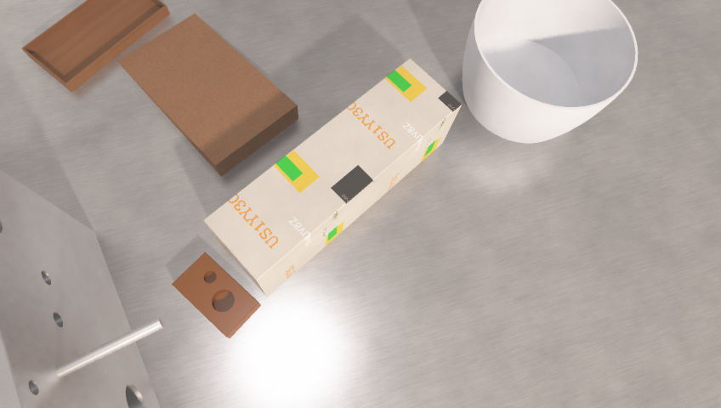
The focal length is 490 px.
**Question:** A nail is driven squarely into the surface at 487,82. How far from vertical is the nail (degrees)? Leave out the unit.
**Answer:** 87

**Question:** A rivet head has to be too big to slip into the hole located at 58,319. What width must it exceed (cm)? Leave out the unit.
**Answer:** 1.0

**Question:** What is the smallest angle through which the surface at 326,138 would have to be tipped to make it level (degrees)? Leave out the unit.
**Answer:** 0

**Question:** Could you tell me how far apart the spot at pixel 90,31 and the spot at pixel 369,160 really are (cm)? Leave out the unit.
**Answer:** 32.4

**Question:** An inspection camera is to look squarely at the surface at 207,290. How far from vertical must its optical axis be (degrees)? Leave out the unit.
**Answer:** 0

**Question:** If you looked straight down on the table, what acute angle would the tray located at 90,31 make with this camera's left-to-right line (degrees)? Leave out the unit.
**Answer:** 51

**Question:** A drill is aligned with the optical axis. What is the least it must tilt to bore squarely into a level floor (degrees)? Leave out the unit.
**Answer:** 21

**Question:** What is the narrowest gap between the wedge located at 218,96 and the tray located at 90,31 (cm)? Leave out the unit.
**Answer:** 0.4

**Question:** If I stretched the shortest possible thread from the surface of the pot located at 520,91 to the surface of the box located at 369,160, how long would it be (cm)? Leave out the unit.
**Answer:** 3.3

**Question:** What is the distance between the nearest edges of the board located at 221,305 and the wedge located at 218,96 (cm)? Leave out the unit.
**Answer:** 7.4

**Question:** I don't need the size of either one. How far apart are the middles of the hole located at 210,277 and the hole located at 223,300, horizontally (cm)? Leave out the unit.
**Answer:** 2.3

